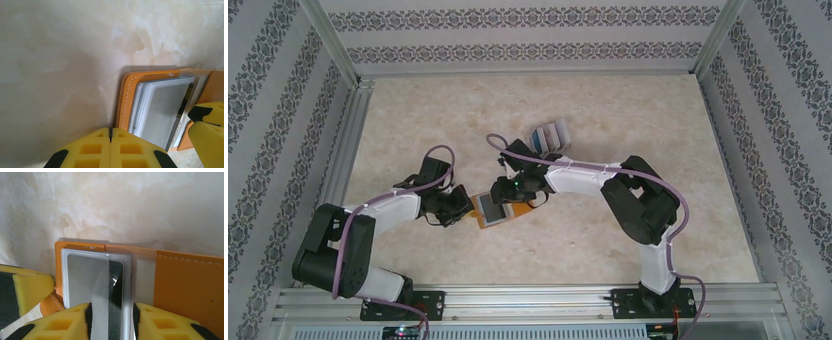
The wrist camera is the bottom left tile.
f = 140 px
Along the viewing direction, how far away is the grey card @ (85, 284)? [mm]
114 millimetres

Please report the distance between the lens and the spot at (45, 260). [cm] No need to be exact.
15 centimetres

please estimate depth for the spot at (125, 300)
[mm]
98 millimetres

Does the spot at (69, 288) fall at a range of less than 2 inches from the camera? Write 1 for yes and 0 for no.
0

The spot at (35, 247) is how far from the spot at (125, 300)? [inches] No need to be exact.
5 inches

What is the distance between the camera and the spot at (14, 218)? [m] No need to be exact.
0.17 metres

